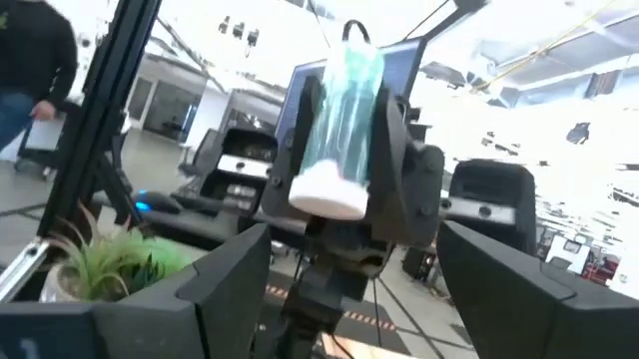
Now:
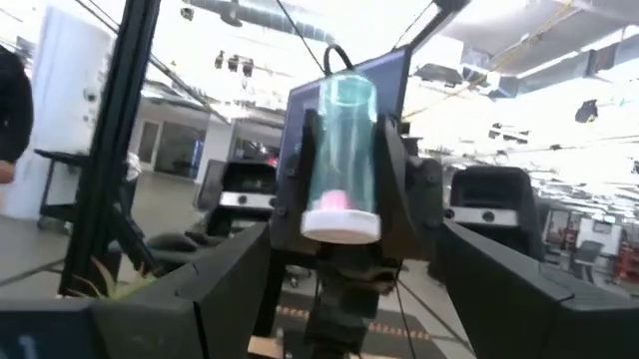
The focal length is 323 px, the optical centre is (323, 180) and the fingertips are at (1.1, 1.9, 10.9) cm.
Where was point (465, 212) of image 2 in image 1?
[462, 205]
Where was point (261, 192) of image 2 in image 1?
[261, 160]
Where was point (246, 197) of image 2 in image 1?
[244, 164]
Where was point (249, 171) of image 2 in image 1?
[251, 138]
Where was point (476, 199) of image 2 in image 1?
[474, 193]
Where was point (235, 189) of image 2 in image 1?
[235, 154]
